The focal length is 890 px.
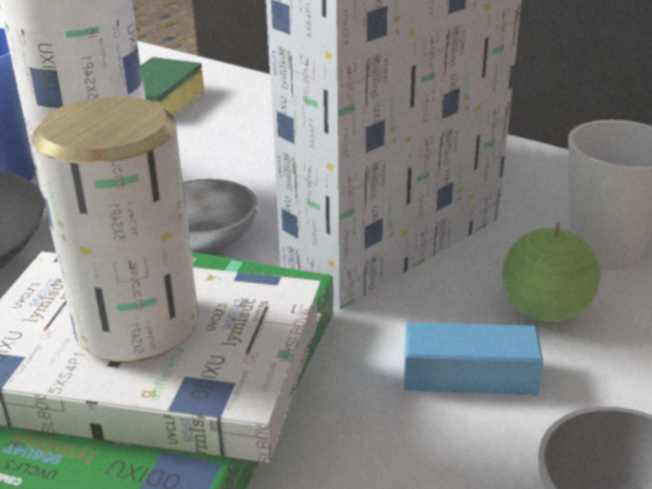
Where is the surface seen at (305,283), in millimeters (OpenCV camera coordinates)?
(-12, 23, 514)

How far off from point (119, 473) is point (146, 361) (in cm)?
5.9

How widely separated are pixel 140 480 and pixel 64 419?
5.3cm

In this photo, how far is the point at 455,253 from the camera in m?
0.638

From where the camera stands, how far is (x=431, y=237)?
24.50 inches

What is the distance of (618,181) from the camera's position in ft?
1.869

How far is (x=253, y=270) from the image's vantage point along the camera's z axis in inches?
22.43

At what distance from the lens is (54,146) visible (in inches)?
15.59

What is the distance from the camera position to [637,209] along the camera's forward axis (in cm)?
58.3

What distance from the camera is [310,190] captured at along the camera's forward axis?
0.554m

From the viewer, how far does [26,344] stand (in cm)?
47.2

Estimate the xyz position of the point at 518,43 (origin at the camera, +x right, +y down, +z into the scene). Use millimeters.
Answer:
(249, -260, 1142)

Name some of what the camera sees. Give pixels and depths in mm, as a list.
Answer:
- bowl [217, 213]: 677 mm
- book [149, 398]: 435 mm
- can [119, 224]: 409 mm
- cup [617, 191]: 575 mm

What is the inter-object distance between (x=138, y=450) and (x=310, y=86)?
22.4 cm
